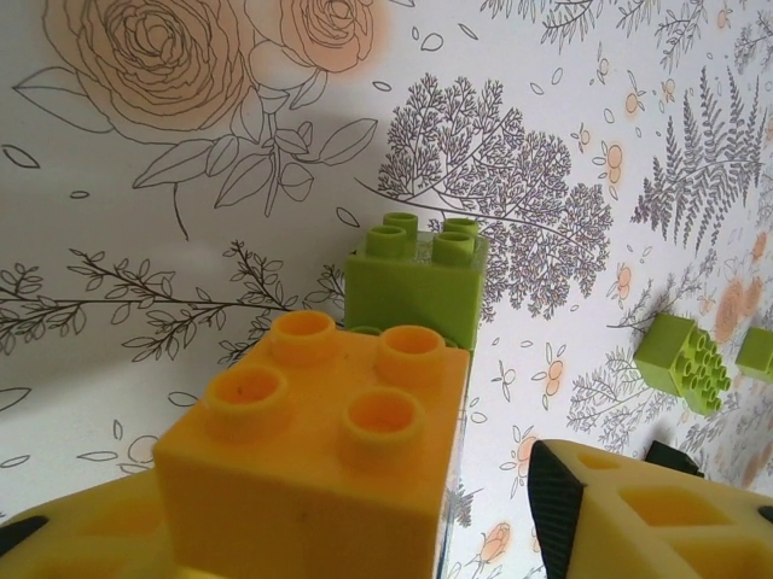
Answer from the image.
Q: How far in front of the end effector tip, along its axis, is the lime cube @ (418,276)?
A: 2.2 cm
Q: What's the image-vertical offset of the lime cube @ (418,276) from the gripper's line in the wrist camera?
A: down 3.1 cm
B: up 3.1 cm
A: B
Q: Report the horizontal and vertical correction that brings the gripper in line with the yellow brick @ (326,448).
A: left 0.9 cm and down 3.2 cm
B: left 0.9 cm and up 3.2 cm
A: B
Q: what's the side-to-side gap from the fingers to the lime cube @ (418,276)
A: right 0.4 cm
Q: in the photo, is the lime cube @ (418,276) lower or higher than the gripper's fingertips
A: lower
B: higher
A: B
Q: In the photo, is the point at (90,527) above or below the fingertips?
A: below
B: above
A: A
